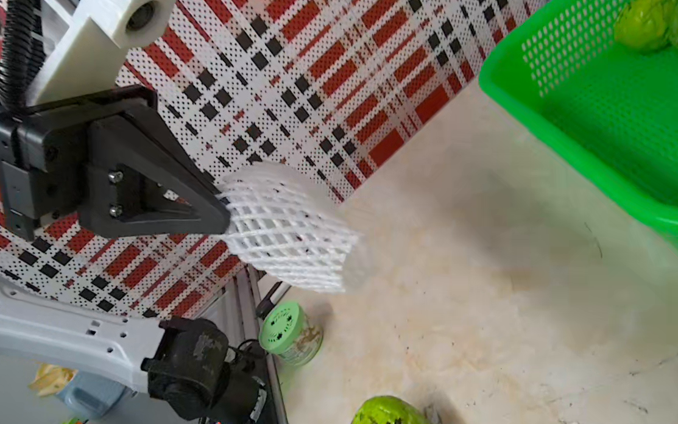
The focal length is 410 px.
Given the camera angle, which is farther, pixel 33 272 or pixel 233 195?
pixel 33 272

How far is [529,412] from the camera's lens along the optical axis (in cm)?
31.4

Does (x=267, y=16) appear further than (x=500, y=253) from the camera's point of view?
Yes

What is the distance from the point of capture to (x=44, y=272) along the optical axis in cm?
69.7

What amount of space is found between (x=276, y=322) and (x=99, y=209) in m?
0.32

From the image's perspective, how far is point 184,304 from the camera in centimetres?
79.0

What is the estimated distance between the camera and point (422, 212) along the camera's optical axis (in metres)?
0.57

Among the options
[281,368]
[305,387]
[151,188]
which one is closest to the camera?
[151,188]

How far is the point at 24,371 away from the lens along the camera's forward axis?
2.577ft

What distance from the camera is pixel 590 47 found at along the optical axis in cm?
52.0

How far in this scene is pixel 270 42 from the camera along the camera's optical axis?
0.68 m

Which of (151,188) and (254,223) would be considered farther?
(151,188)

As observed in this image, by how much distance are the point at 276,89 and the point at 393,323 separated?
42.0cm

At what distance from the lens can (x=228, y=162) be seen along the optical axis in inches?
28.38

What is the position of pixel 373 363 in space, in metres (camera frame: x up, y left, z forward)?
(-0.161, -0.040, 0.450)

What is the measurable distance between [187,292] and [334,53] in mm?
483

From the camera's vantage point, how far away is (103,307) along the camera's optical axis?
747 mm

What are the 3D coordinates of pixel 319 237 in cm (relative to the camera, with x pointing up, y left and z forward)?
(-1.4, 1.0, 23.0)

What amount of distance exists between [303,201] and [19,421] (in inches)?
37.26

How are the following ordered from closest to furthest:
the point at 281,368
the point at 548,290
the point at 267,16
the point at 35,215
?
the point at 35,215, the point at 548,290, the point at 281,368, the point at 267,16

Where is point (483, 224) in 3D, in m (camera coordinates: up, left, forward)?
(-0.015, -0.173, 0.481)

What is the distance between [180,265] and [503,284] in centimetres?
57.9

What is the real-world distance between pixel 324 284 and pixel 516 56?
0.43 m
